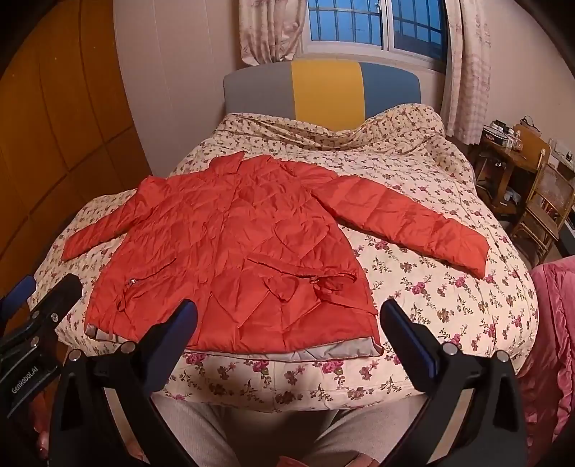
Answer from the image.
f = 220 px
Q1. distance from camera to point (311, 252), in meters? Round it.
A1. 0.38 m, roughly.

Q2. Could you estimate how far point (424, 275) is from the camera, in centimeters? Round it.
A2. 34 cm.

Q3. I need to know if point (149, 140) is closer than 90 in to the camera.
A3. yes

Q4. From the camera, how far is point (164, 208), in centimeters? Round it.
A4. Point (164, 208) sits about 49 cm away.

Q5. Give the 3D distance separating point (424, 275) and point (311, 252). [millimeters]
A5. Approximately 213 mm.

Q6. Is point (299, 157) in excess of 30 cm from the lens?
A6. yes

